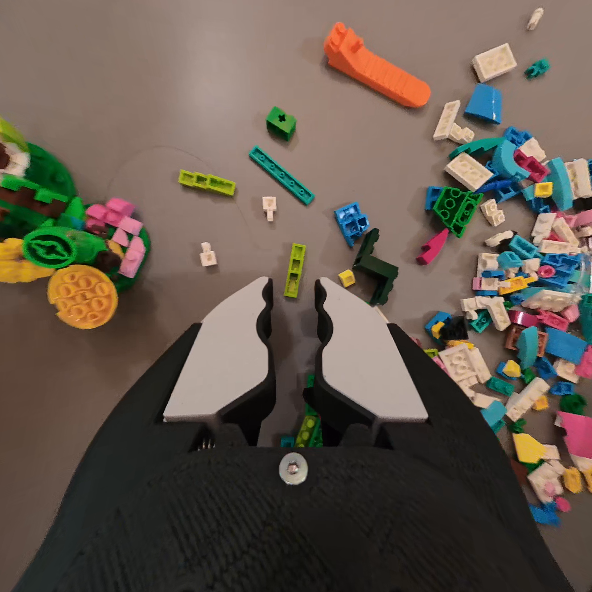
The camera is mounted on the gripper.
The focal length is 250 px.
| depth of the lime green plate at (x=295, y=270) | 153 millimeters |
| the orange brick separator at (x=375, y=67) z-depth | 155 millimeters |
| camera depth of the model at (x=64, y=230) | 103 millimeters |
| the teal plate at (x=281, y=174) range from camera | 156 millimeters |
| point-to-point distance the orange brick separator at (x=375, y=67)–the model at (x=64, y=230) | 193 millimeters |
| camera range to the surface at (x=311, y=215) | 159 millimeters |
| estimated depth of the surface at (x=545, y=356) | 168 millimeters |
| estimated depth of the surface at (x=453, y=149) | 164 millimeters |
